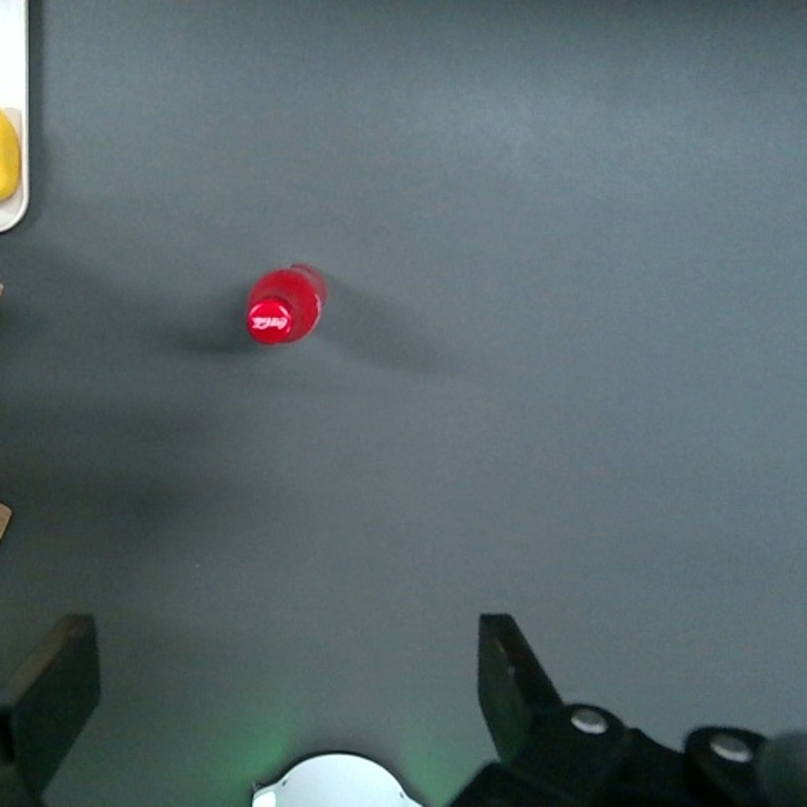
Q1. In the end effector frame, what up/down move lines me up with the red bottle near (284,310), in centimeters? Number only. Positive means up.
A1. +7.9

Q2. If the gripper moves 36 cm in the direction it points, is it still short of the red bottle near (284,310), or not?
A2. No.

